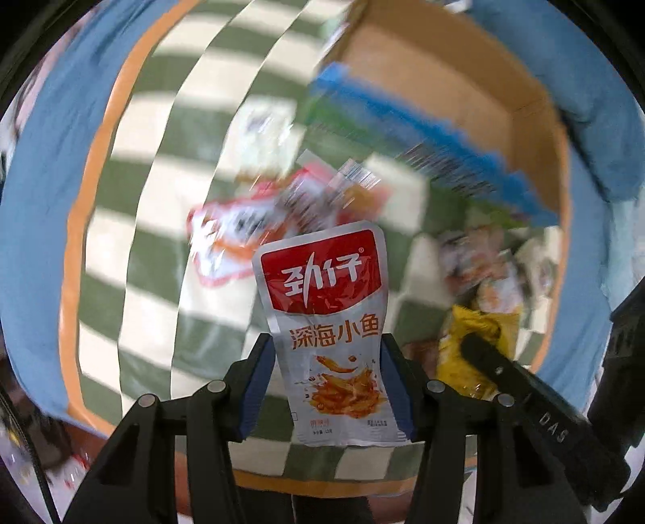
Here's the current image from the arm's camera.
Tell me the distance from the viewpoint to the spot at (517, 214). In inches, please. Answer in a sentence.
The camera sees the spot at (517, 214) at a depth of 9.5 in.
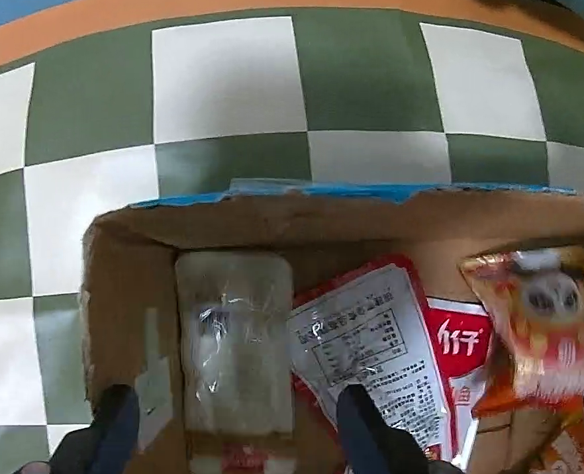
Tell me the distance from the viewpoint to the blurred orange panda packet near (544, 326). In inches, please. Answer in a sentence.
The camera sees the blurred orange panda packet near (544, 326) at a depth of 6.6 in.
